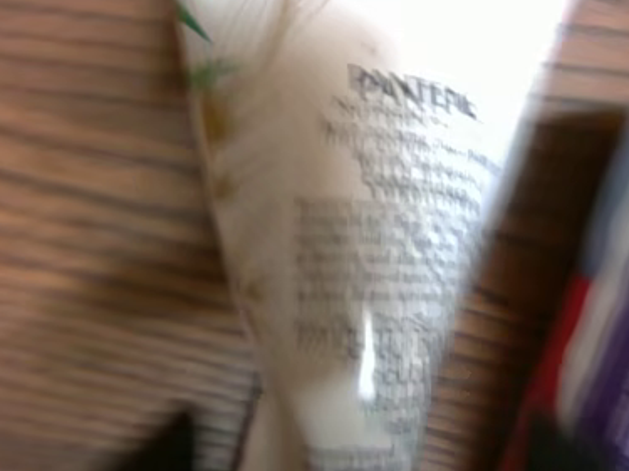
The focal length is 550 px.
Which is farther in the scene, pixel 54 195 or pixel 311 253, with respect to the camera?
pixel 54 195

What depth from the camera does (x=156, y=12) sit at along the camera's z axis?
0.111 meters

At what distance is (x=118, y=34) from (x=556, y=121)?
93 mm

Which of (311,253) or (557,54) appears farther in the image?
(557,54)

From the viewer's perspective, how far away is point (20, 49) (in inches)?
4.43

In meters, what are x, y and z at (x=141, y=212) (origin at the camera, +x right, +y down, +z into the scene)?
(-0.036, -0.005, 0.118)

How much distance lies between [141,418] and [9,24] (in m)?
0.087

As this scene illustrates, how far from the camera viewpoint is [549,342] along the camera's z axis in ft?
0.390

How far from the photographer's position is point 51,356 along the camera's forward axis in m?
0.123

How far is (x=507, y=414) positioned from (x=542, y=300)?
29 millimetres

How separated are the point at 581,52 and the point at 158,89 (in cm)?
8.9

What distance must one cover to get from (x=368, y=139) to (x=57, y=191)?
0.234ft

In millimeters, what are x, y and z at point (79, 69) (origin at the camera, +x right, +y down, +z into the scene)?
(-47, -34, 113)

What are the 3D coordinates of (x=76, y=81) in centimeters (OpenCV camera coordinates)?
(-4.8, -3.1, 11.3)

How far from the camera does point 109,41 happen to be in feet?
0.368

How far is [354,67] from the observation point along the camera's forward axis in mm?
82

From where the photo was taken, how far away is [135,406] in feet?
0.411

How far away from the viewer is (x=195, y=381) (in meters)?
0.124

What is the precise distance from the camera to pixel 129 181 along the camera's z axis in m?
0.117

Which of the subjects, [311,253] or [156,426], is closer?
[311,253]

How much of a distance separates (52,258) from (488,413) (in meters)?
0.104
